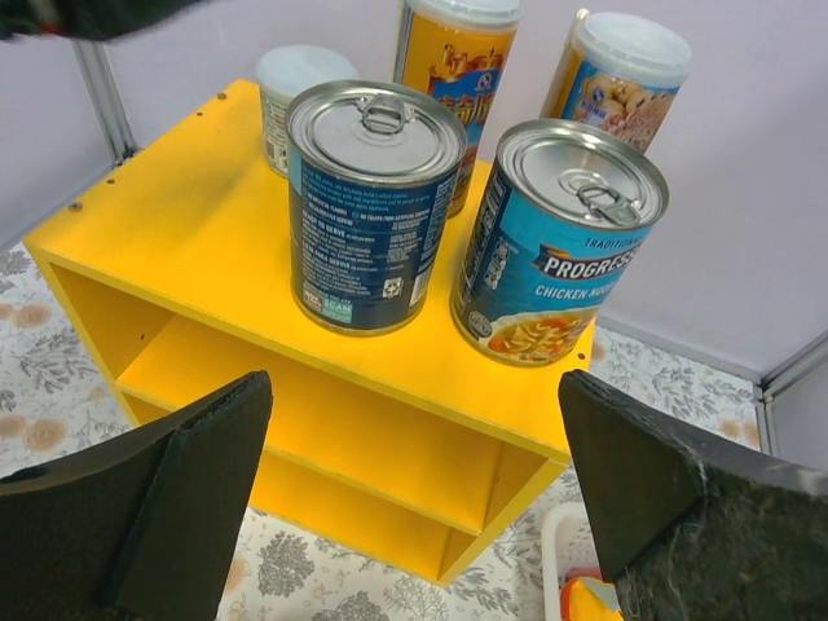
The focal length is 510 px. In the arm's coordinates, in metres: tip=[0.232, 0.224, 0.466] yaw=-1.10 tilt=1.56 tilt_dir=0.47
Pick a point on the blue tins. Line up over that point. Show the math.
Blue tins: at (369, 199)
Going straight down, the gripper lands at: (381, 510)
Gap right in the image ≈ -0.019 m
Gap up in the image ≈ 0.098 m
Image right, in the arm's axes = (cos(yaw), sin(yaw)) = (cos(-1.10), sin(-1.10)) = (0.454, -0.891)
Image up, in the arm's axes = (-sin(yaw), cos(yaw)) = (0.891, 0.454)
Move = gap right * image right + gap up * image up = -0.019 * (0.454, -0.891) + 0.098 * (0.891, 0.454) = (0.079, 0.061) m
Target = tip + move = (0.232, 0.224) + (0.079, 0.061) = (0.311, 0.285) m
Distance to move = sqrt(0.079^2 + 0.061^2) = 0.100 m
Lined up to begin with (within 0.02 m)? 0.100 >= 0.02, so no
